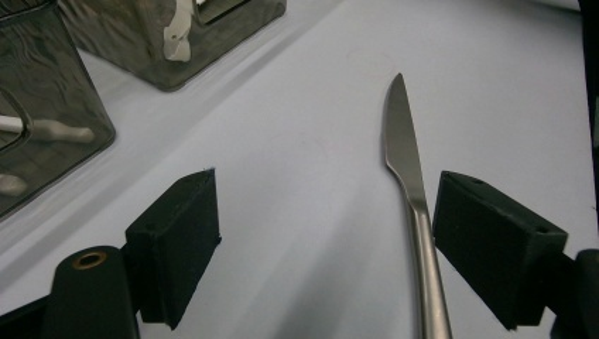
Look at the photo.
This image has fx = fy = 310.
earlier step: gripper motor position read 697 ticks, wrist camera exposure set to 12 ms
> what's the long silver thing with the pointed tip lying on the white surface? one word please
knife
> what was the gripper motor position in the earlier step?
the gripper motor position was 697 ticks.
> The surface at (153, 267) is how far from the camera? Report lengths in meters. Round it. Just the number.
0.07
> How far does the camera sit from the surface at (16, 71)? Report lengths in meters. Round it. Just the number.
0.12
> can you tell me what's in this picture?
a metal knife lies on a white surface between two black gripper fingers, with dark see-through containers in the upper left.
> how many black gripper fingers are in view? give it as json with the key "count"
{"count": 2}
